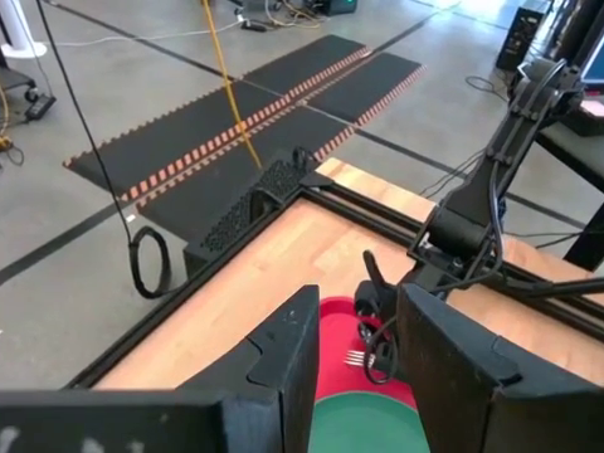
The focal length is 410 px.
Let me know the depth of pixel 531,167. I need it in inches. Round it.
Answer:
Pixel 531,167 sits about 104in away.
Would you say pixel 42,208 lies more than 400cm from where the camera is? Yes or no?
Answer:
No
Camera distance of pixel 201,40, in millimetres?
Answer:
It's 3564mm away.
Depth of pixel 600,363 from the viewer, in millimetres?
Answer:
The camera is 667mm from pixel 600,363.
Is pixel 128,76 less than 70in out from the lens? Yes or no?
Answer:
No
